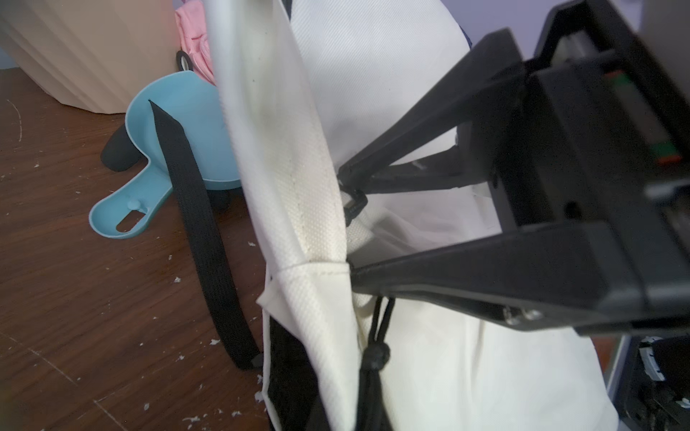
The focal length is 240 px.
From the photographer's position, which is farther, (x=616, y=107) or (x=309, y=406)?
(x=309, y=406)

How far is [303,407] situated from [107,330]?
0.18 metres

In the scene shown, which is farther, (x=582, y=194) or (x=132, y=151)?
(x=132, y=151)

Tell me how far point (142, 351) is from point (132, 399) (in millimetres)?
30

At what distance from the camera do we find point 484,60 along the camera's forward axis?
0.09 m

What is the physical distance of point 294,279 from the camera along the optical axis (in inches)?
2.88

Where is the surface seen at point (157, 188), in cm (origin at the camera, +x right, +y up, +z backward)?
(-17.3, 2.9, -22.3)

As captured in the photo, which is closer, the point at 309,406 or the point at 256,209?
the point at 256,209

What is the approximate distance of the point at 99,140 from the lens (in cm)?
27.0

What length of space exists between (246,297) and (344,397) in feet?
0.59

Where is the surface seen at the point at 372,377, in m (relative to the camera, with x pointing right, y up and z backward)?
(0.010, -0.053, -0.088)

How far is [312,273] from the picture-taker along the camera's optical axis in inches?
2.98

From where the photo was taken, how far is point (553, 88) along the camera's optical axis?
0.243 ft

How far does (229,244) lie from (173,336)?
8.5 cm

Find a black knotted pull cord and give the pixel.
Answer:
(374, 354)

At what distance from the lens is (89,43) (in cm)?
22.6

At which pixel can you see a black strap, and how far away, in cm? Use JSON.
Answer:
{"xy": [198, 223], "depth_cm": 22.4}

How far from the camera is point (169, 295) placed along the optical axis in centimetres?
21.1

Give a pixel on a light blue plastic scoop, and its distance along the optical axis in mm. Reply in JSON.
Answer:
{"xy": [205, 133], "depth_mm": 272}

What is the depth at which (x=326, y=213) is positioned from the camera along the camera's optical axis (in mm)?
85
